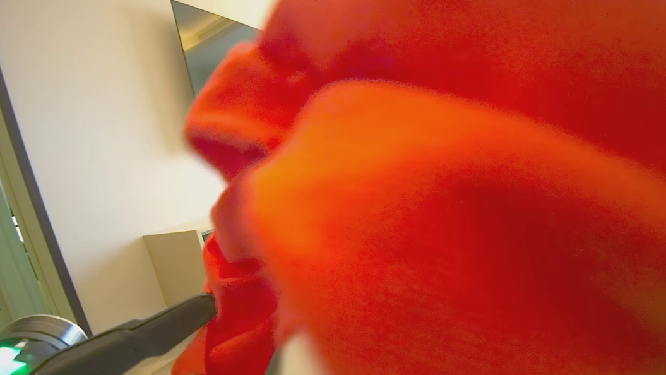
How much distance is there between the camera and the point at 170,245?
136.7cm

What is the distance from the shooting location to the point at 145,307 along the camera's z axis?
4.522 feet

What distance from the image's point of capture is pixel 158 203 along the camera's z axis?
1.449 metres

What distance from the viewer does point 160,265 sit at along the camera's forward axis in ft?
4.657

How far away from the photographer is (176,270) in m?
1.387
